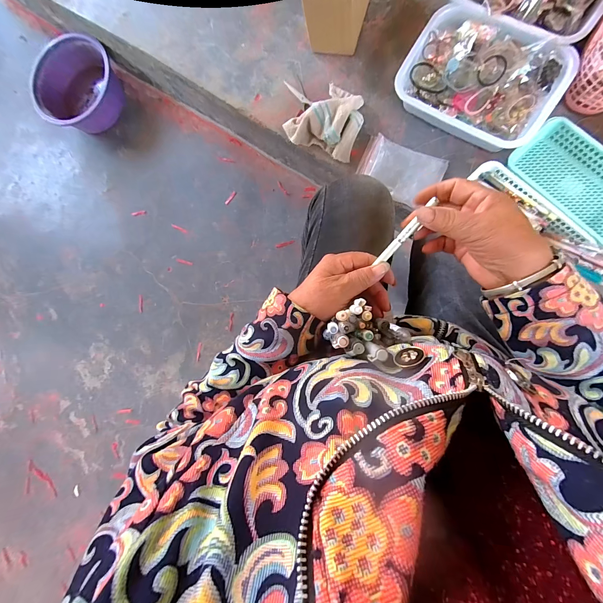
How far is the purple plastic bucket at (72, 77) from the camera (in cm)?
92.2
